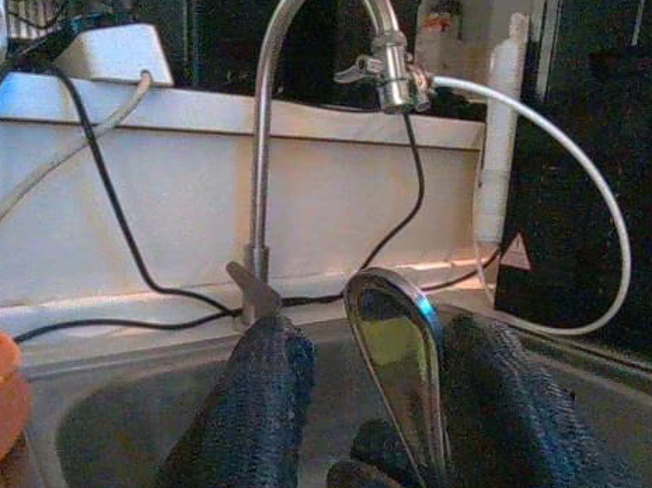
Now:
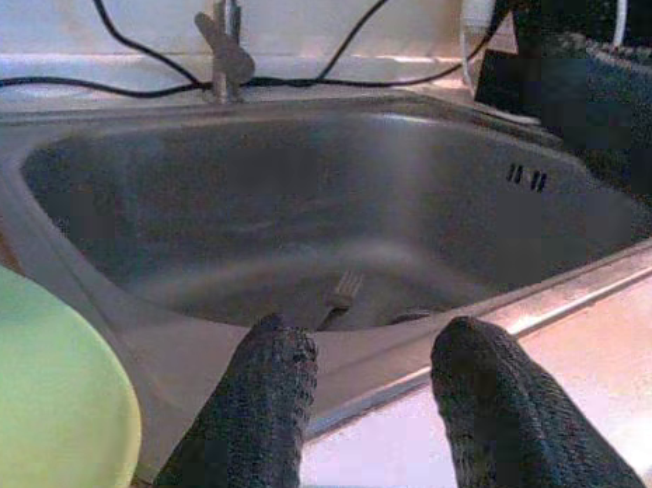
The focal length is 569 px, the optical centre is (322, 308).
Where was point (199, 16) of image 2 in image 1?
[230, 264]
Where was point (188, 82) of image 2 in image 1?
[219, 311]
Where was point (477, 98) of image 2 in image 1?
[496, 306]
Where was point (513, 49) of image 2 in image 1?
[526, 265]
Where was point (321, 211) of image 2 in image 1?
[347, 425]
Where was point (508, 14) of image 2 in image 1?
[517, 235]
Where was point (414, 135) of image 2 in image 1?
hidden
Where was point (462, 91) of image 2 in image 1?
[480, 292]
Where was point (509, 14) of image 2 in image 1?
[518, 235]
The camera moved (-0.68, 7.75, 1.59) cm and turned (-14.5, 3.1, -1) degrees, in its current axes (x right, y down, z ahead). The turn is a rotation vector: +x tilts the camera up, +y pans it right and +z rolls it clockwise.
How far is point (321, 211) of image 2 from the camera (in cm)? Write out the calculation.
Same point in image 1: (347, 425)
Lens distortion: small
Without the rotation = (347, 425) rotated by (14.5, -3.1, 1) degrees = (315, 279)
Disparity in y = 279 - 211 = 68 px
Pixels from centre = 279 - 308 = -29 px
Depth = (focal length * move down - pixels from centre * move ahead) / disparity = (569 * 7.75 - (-29) * 1.59) / 68 = (4409.75 - (-46.11)) / 68 = 4455.86 / 68 = 65.5 cm
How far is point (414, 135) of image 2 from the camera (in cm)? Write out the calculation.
Same point in image 1: hidden, so can't triangulate
Depth by eye: about 63.6 cm
